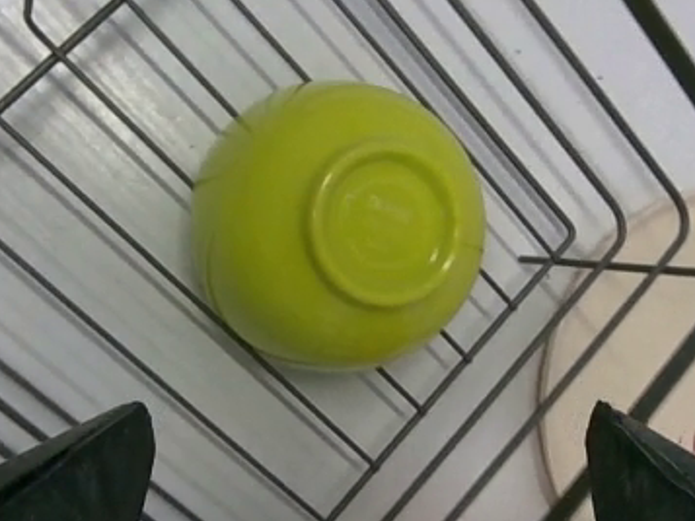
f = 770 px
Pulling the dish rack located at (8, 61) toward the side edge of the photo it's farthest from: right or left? right
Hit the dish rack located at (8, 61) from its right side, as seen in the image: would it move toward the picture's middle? no
